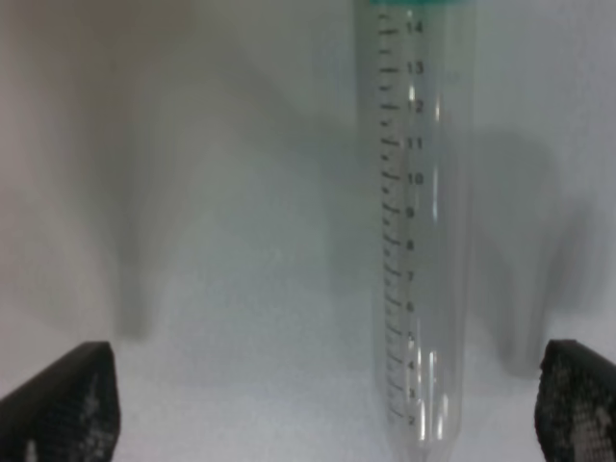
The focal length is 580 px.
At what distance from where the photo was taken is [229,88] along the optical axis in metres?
0.12

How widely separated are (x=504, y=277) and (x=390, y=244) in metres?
0.03

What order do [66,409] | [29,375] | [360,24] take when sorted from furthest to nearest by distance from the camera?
[29,375] → [360,24] → [66,409]

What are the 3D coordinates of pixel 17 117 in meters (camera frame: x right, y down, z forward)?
(-0.062, -0.024, 0.126)

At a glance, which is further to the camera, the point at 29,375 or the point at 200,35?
the point at 29,375

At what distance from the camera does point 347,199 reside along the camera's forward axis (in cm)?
12.6

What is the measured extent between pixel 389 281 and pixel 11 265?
8.5cm

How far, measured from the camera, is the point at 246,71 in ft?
0.40

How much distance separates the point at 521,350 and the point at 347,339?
38mm

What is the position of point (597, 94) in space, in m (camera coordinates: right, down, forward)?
(0.057, -0.027, 0.118)

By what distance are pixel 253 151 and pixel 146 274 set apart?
0.04 meters

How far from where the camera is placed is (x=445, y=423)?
0.14 m

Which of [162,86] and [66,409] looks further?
[162,86]

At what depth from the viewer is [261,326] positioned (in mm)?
134

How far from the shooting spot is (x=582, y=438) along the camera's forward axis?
103 millimetres

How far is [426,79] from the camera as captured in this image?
11.9 centimetres

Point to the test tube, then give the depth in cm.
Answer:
(419,242), 12.7 cm

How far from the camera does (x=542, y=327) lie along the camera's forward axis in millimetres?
130
